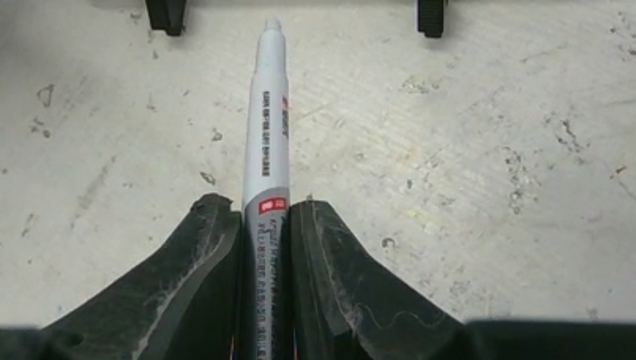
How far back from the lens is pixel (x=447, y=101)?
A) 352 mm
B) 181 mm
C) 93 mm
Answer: A
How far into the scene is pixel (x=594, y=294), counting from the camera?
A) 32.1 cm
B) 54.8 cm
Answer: A
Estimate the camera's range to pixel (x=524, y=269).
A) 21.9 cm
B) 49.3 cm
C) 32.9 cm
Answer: C
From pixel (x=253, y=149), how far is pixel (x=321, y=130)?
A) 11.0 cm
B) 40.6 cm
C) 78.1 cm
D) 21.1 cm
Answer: D
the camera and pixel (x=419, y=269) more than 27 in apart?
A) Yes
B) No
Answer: B
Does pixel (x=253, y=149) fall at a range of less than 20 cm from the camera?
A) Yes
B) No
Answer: A
